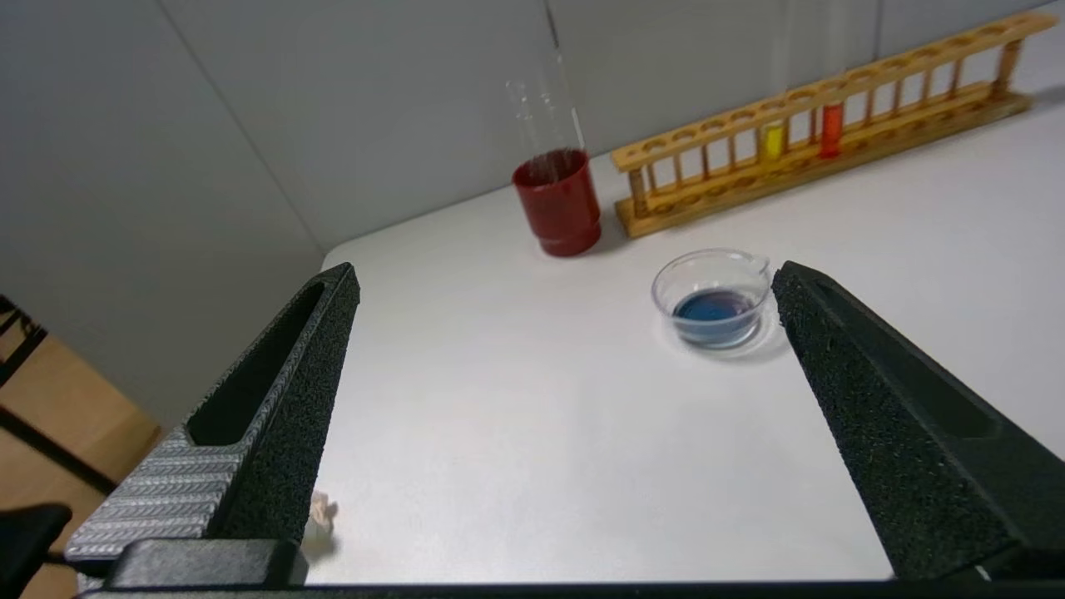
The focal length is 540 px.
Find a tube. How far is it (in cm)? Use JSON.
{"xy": [831, 128], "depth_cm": 51.6}
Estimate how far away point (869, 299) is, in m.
0.402
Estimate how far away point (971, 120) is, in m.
0.513
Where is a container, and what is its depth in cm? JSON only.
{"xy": [707, 253], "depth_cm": 43.9}
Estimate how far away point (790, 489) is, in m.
0.313
